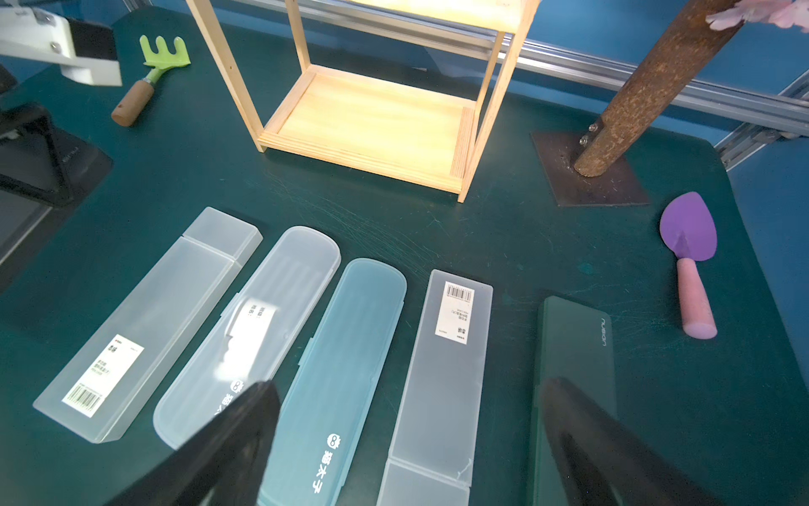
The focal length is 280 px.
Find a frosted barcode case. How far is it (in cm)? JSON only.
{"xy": [94, 397], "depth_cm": 25.5}
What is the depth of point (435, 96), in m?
0.481
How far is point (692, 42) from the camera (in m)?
0.269
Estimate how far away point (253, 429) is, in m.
0.084
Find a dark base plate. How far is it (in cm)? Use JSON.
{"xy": [616, 188], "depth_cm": 44.1}
